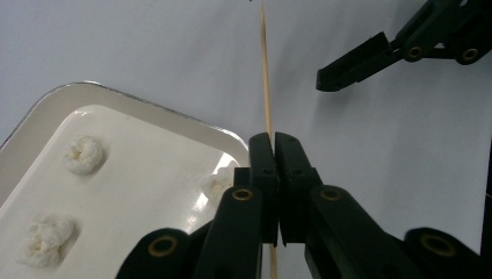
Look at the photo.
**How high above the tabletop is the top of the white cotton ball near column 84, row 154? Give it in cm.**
Its top is 1.5cm up.

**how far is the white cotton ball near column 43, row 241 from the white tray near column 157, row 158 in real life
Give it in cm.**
Close to 7.2cm.

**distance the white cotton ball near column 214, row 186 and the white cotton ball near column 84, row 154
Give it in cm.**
Around 8.2cm, point to point.

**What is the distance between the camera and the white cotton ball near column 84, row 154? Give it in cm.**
15.2cm.

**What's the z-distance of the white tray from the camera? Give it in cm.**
Maybe 16.1cm.

